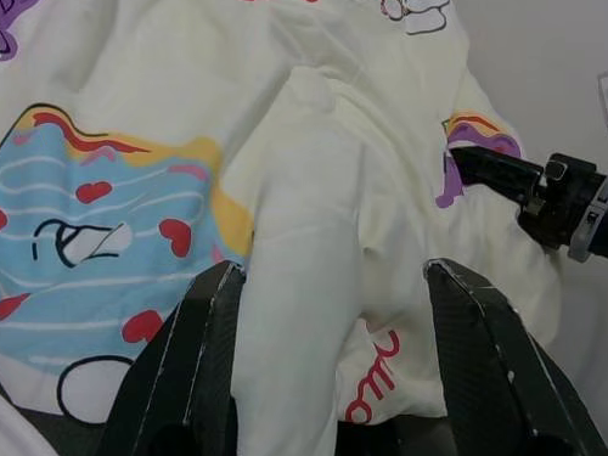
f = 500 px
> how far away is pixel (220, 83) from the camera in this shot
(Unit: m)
Around 0.294m.
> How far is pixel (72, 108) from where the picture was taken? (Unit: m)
Around 0.218m.
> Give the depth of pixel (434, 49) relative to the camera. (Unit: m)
Around 0.487m.
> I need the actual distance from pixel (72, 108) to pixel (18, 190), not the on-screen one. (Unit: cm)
Around 5.5cm.
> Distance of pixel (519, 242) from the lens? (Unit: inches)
Around 14.8in.
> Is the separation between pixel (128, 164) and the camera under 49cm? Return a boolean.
True
